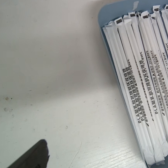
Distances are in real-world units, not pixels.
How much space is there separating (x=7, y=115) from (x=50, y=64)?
0.092m

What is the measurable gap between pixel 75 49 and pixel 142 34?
0.125 m

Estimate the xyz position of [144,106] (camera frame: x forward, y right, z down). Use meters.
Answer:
(0.207, 0.104, 0.037)

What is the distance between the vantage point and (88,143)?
219mm

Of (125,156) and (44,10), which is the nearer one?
(125,156)

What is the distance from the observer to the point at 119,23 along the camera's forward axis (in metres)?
0.217

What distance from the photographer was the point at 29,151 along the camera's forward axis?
89mm

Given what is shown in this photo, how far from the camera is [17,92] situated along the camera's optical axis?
0.230 m

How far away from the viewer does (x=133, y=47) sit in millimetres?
214

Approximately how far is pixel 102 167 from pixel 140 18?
0.248 metres

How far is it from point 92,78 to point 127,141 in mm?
117

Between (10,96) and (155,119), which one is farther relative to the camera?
(10,96)

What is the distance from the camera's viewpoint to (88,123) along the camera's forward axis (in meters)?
0.221

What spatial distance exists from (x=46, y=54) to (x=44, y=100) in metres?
0.070

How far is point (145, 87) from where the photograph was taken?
0.208 metres

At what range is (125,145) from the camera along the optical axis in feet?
0.707

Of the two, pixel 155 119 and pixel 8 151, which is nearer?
pixel 155 119

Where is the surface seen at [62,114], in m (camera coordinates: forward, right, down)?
(0.224, -0.031, 0.044)

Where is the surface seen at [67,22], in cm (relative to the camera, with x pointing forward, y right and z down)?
(23.2, -2.8, -10.1)

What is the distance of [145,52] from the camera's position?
0.713 ft

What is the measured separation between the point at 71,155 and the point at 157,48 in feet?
0.728
